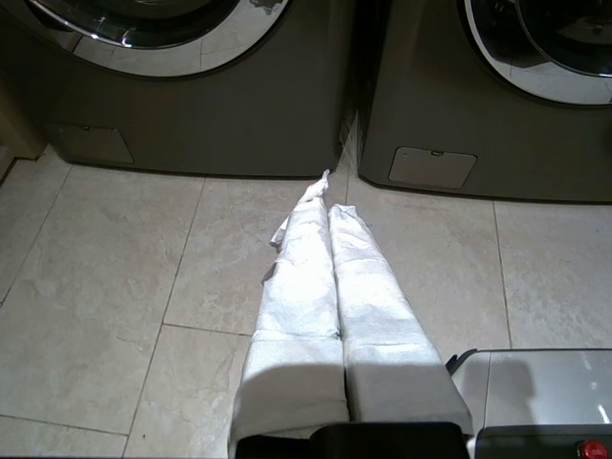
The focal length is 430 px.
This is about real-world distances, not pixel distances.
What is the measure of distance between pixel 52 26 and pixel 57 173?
0.440 m

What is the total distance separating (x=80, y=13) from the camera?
0.709 meters

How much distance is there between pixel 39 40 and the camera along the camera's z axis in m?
0.743

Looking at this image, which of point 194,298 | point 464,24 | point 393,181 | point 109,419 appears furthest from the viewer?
point 393,181

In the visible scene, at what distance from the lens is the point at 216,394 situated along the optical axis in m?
0.800

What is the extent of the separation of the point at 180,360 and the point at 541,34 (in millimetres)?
834

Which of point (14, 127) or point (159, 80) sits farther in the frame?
point (14, 127)

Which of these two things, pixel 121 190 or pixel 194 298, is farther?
pixel 121 190

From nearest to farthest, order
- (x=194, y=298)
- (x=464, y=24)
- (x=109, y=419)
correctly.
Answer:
(x=464, y=24), (x=109, y=419), (x=194, y=298)

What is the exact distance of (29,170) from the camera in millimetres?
1058

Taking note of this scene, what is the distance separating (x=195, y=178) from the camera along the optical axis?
3.479ft

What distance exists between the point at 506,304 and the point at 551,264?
0.151 meters

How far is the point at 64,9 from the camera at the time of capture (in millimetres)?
700

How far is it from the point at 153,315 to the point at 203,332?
0.112 metres

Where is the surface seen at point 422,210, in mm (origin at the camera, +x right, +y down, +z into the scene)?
(268, -43, 1025)

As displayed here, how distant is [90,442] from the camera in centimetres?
75.6

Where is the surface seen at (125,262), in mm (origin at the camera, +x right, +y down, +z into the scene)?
(-398, 73, 936)

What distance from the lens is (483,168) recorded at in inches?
37.30

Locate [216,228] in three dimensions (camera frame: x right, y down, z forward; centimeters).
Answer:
(-20.7, -0.3, 98.8)

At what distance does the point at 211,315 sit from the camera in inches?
34.62

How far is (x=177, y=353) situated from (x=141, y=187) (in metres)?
0.426

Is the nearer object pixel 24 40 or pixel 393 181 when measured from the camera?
pixel 24 40

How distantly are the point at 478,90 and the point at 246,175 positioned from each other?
527 millimetres
